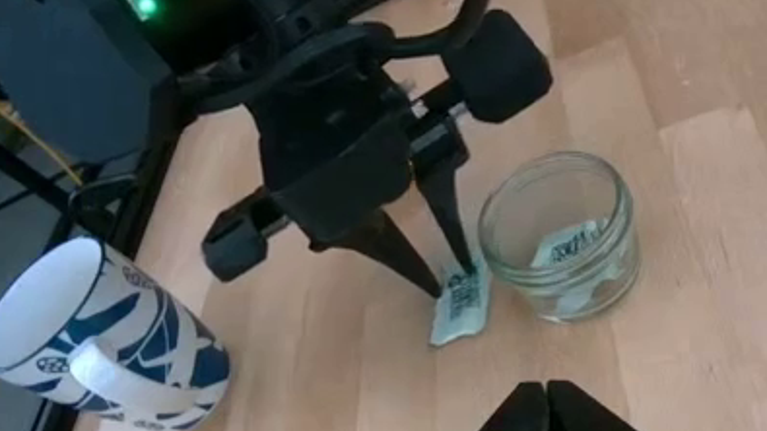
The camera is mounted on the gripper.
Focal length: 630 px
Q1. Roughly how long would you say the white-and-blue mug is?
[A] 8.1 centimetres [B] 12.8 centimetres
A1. [B]

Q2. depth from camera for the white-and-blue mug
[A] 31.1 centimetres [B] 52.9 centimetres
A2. [A]

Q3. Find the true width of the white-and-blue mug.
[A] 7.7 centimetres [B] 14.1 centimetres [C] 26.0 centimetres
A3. [A]

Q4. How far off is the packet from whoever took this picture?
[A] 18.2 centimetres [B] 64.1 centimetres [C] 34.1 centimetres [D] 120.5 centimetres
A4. [C]

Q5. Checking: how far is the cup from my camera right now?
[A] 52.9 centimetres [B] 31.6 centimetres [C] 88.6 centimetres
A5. [B]

